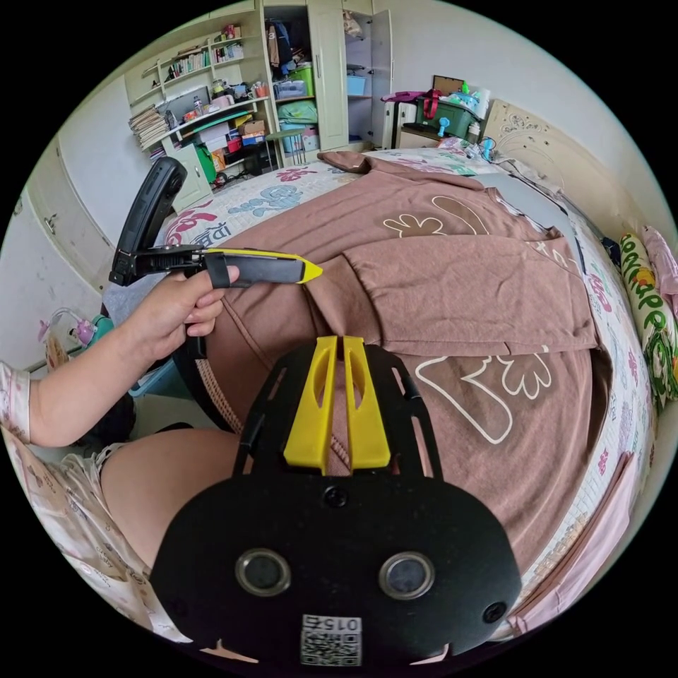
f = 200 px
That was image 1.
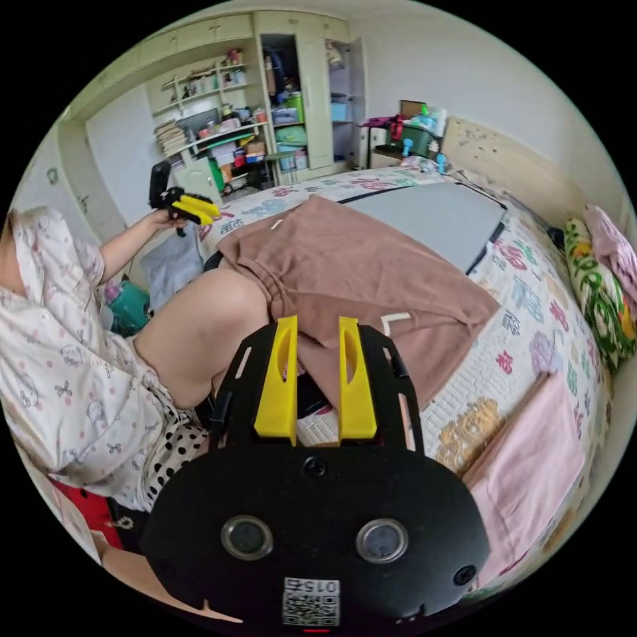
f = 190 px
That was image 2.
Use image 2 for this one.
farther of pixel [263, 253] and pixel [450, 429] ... Pixel [263, 253].
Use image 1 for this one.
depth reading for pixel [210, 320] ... 403 mm.
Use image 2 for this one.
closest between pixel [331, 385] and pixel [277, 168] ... Pixel [331, 385].
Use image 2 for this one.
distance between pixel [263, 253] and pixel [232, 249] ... 216 mm.
